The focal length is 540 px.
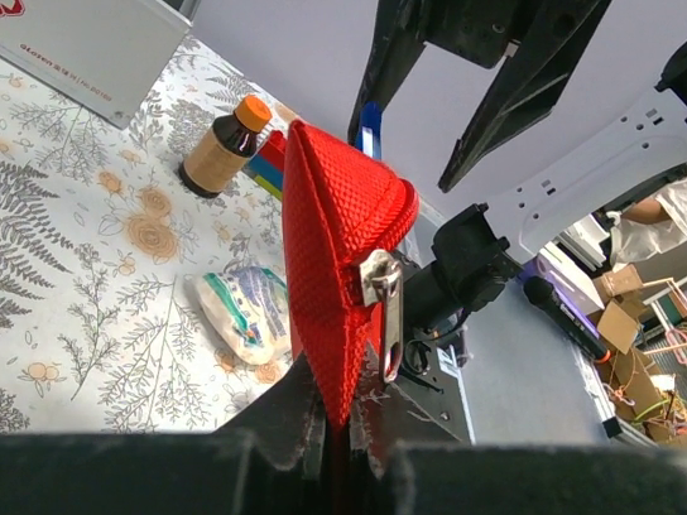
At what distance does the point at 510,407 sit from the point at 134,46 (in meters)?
0.58

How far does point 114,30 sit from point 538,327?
0.78 metres

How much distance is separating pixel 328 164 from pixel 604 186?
469mm

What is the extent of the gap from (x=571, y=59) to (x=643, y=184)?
4.728 ft

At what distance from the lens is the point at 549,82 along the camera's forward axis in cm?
24.6

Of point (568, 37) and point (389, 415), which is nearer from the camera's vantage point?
point (389, 415)

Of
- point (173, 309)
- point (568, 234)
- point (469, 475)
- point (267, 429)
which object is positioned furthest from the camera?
point (568, 234)

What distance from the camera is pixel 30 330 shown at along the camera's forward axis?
1.053 feet

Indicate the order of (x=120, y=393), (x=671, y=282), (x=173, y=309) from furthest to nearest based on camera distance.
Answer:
(x=671, y=282) > (x=173, y=309) > (x=120, y=393)

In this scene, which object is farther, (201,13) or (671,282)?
(671,282)

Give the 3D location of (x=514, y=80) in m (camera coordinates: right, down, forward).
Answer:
(0.070, -0.073, 0.224)

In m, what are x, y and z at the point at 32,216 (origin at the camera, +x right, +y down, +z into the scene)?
(-0.212, -0.028, 0.370)

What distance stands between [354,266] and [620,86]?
854 millimetres

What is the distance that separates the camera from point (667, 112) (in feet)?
1.53

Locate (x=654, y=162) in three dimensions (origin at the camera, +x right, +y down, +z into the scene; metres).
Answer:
(0.276, -0.084, 0.480)

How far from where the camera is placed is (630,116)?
48.8cm

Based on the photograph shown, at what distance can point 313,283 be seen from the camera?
0.10 metres

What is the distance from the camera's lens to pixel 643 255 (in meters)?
1.76

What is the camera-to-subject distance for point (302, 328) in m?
0.10

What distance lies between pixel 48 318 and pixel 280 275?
8.90 inches

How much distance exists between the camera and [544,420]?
0.73m

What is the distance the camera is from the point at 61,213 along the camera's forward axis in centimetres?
38.8

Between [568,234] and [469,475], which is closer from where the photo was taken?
[469,475]
